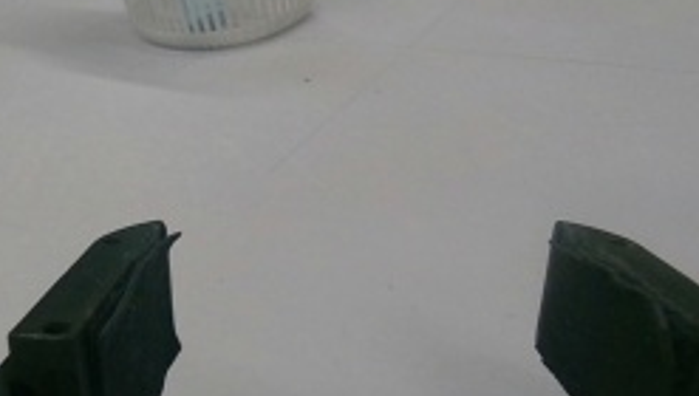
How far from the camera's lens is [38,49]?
0.416m

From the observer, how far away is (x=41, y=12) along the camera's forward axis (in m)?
0.492

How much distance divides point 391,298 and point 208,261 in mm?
67

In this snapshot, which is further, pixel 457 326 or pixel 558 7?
pixel 558 7

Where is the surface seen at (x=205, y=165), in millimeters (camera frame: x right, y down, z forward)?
(-62, -14, 264)

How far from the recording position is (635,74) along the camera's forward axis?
0.945 feet

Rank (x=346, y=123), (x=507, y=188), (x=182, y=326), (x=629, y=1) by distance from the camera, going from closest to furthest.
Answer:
(x=182, y=326)
(x=507, y=188)
(x=346, y=123)
(x=629, y=1)

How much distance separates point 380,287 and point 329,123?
0.111 m

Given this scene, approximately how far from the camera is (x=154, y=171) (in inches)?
10.41

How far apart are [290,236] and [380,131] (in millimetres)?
77

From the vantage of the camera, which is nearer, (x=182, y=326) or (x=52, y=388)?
(x=52, y=388)

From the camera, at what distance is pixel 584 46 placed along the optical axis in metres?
0.318

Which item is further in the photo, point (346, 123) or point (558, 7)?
point (558, 7)

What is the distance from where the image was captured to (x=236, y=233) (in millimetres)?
223

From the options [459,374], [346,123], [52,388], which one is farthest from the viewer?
[346,123]

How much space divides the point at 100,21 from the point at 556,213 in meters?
0.375

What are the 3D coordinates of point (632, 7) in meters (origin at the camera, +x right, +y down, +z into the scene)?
(0.153, -0.103, 0.354)

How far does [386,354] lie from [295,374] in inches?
1.01

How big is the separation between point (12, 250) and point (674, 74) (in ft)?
0.943

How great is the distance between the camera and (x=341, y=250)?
20.9 cm

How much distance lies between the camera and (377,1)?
413mm

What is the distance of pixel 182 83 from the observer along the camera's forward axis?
1.113ft

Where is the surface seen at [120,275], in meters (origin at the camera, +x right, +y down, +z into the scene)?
(-0.030, 0.010, 0.079)
